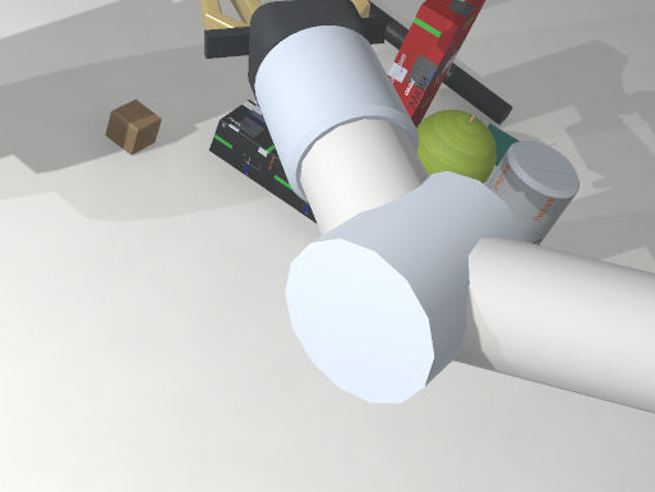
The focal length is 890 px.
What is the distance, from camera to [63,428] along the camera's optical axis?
1.804 ft

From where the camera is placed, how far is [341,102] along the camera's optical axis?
37.9 cm

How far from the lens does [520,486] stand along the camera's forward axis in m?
0.633

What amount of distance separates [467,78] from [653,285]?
659 mm

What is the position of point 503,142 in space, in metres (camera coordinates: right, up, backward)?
(0.188, 0.110, -0.931)

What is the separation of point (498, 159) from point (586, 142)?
15.5cm

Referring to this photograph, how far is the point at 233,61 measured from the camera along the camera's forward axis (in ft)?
2.837

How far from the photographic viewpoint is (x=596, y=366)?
0.320m

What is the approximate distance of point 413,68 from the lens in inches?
30.38

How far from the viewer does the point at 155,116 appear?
727mm

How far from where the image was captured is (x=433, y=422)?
0.646 m

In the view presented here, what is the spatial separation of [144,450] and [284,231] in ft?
0.760

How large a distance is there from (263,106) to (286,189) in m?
0.327

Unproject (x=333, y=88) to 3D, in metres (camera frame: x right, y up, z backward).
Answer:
(0.003, 0.068, -0.385)
